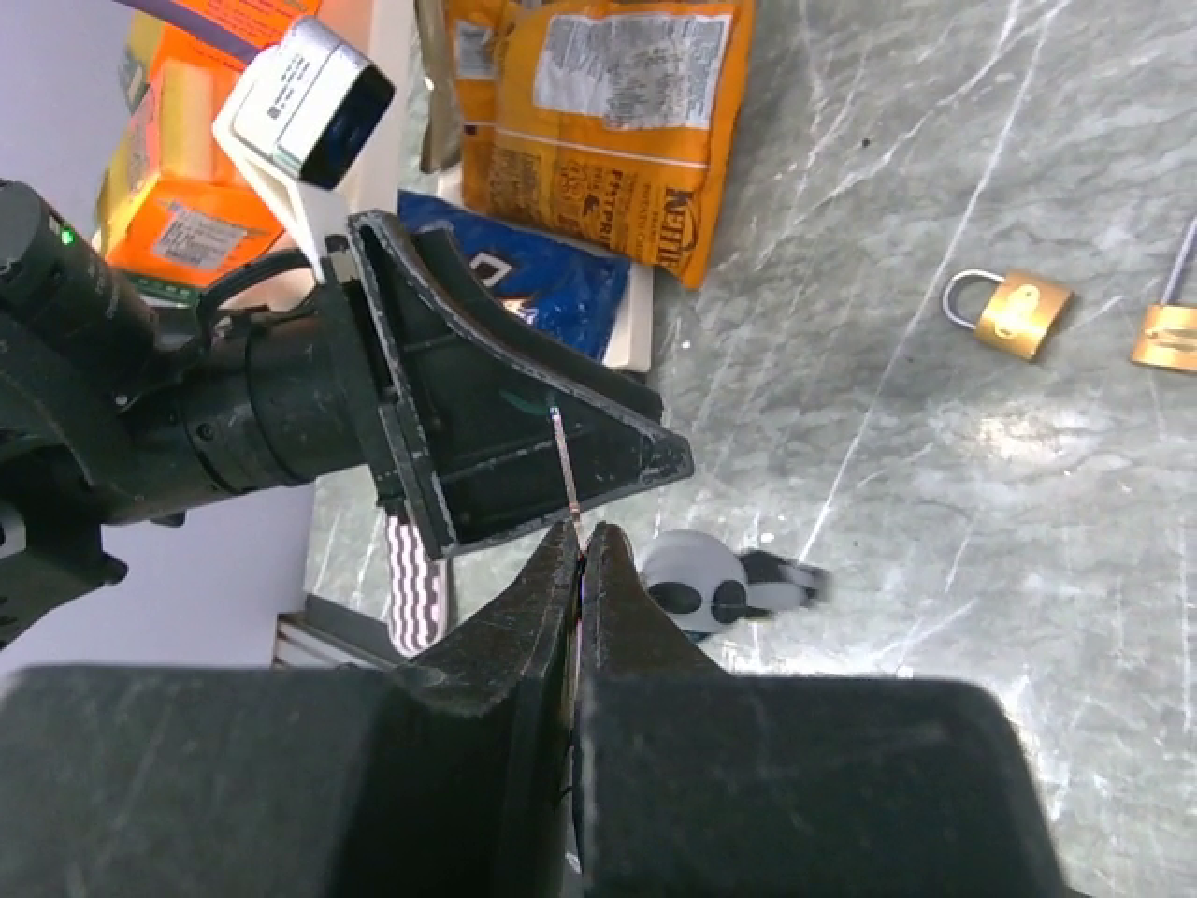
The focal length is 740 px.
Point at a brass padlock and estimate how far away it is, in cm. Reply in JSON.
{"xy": [1023, 307], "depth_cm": 34.8}
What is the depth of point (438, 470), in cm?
21.5
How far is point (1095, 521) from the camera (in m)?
0.33
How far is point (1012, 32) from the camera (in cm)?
37.9
